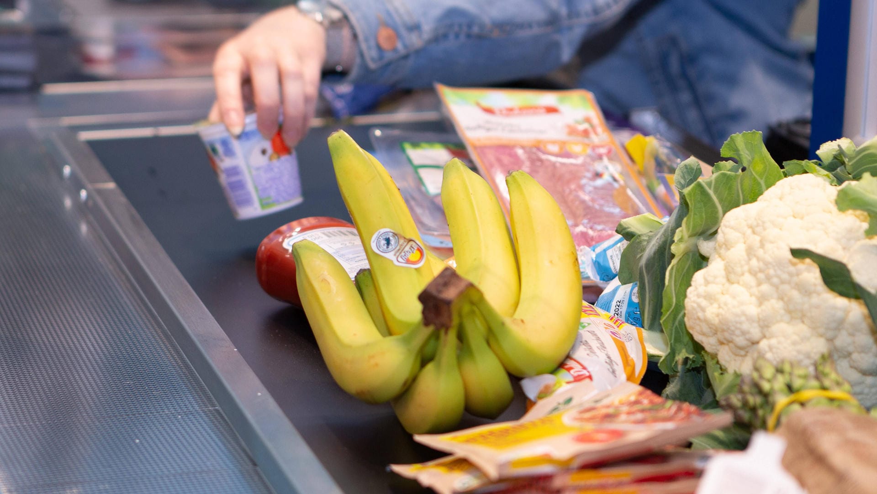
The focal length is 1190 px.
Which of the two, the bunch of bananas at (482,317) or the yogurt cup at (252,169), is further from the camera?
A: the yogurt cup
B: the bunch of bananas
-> A: the yogurt cup
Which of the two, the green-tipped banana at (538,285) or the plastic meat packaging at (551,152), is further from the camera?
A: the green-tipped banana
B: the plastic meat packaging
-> B: the plastic meat packaging
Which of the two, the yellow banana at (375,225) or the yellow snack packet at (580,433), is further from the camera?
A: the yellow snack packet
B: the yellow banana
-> B: the yellow banana
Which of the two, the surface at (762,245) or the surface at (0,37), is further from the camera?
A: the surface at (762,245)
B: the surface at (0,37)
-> B: the surface at (0,37)
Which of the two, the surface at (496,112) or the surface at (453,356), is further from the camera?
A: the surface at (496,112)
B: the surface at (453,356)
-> A: the surface at (496,112)
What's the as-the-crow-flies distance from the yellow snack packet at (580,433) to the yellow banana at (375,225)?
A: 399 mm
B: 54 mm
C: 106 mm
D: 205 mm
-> D: 205 mm
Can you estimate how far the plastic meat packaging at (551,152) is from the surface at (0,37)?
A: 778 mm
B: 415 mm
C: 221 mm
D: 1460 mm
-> A: 778 mm
